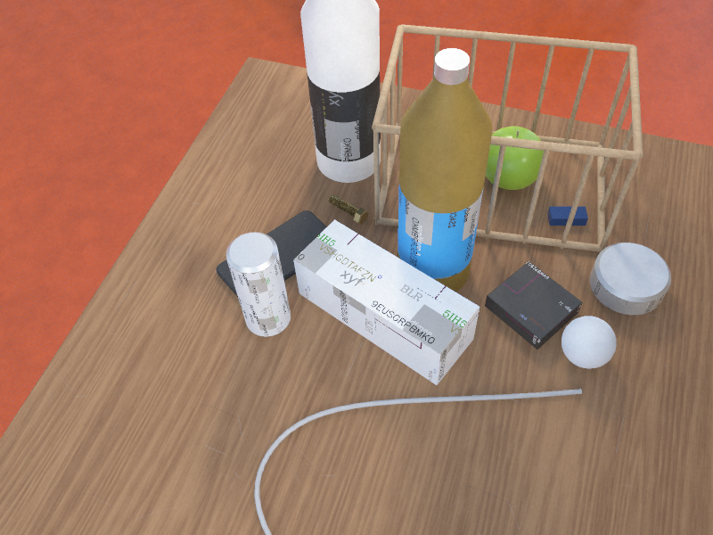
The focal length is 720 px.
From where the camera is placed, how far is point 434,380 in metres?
0.781

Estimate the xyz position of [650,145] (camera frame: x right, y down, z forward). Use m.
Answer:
(0.403, -0.167, 0.988)

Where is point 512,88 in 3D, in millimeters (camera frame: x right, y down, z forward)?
(434, -499, 2010)

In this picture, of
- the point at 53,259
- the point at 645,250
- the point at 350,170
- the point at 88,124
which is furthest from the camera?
the point at 88,124

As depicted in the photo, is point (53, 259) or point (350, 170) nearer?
point (350, 170)

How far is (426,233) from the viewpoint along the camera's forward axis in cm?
75.9

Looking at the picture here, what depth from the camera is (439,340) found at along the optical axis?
2.427 ft

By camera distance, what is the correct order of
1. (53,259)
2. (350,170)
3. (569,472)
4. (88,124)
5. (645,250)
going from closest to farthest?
(569,472)
(645,250)
(350,170)
(53,259)
(88,124)

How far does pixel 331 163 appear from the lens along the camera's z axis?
37.24 inches

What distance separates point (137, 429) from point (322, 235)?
0.291m

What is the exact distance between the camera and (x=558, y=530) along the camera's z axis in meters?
0.693

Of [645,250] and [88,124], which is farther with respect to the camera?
[88,124]

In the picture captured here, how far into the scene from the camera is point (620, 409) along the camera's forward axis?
0.764 metres

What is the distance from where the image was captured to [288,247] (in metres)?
0.896

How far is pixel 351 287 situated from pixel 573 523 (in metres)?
0.324

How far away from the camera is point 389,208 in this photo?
0.938 m

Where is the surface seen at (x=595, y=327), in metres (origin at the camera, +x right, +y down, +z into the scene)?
(0.252, 0.063, 0.758)

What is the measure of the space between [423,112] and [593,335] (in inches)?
11.74

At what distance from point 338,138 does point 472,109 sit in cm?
28.1

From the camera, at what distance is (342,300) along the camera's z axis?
31.36 inches

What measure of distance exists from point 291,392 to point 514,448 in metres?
0.243

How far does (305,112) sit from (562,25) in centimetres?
141.0
